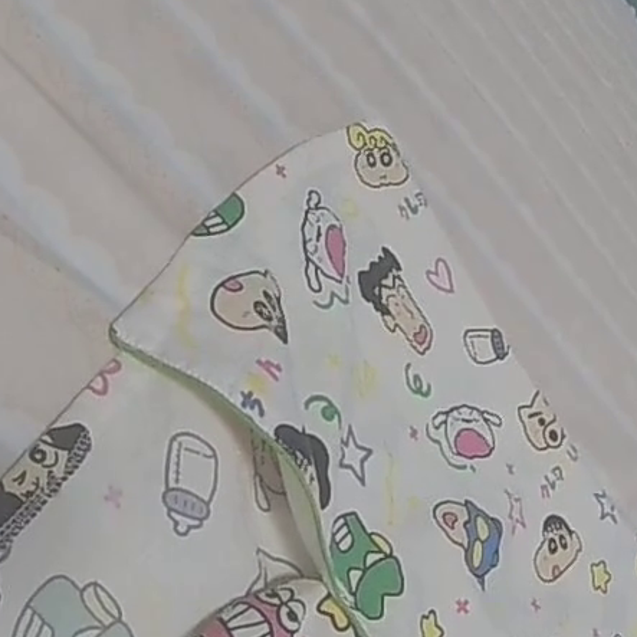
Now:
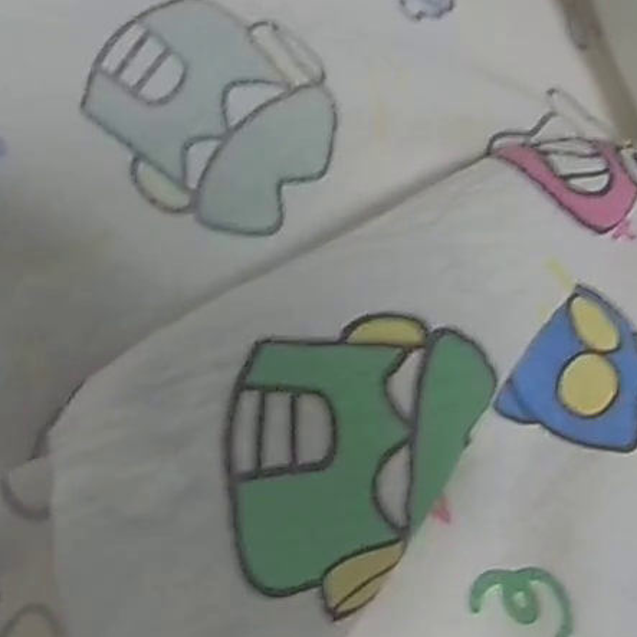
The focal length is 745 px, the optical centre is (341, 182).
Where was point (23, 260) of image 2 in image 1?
out of view
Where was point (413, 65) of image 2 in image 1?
[182, 596]
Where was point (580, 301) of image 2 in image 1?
out of view
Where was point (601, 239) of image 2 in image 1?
out of view
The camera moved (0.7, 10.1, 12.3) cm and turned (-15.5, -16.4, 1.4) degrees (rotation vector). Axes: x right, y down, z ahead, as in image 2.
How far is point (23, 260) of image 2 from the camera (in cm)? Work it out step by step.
Same point in image 1: out of view, so can't triangulate
Depth by eye ≈ 10.8 cm
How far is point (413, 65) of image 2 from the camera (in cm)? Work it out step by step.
Same point in image 1: (182, 596)
Lens distortion: too large to triangulate
Depth by eye ≈ 15.2 cm
